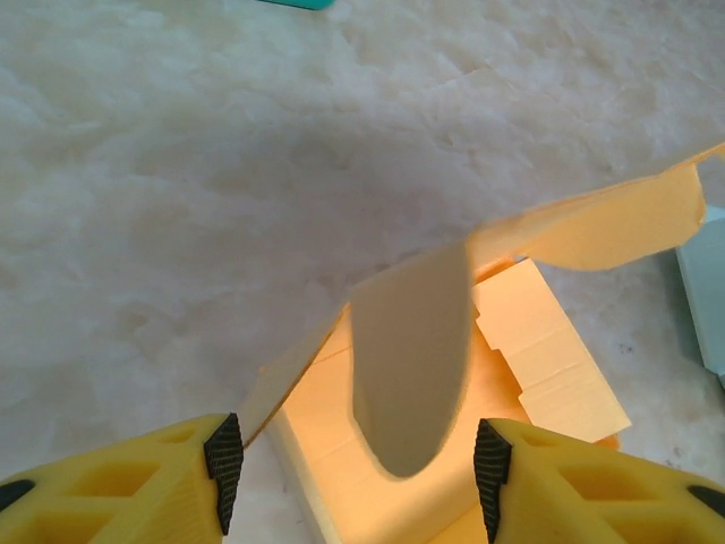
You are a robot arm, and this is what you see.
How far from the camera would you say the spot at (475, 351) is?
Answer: 25.5 cm
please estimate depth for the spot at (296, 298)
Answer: 23.3 cm
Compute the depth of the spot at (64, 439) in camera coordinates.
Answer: 17.8 cm
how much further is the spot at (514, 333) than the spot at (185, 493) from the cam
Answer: 16.3 cm
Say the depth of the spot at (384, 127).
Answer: 29.7 cm
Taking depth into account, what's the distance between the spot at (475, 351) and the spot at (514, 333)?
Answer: 3.2 cm
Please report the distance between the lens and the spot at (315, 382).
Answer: 22.0 cm
